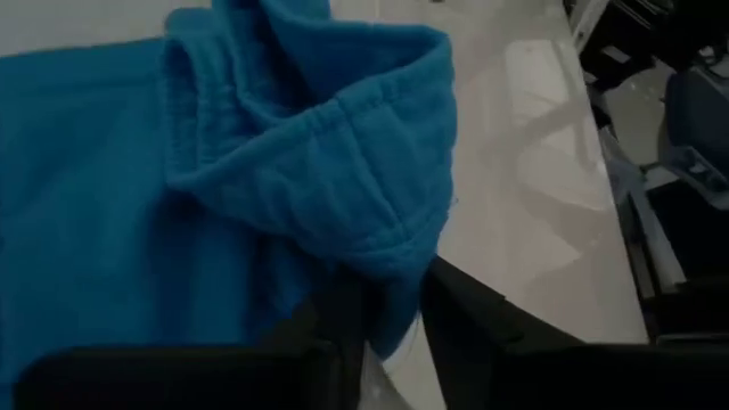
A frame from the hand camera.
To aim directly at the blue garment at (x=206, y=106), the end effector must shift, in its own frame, up.
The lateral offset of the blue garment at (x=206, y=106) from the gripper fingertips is 6.3 centimetres left.
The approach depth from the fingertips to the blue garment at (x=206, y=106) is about 2.8 centimetres.
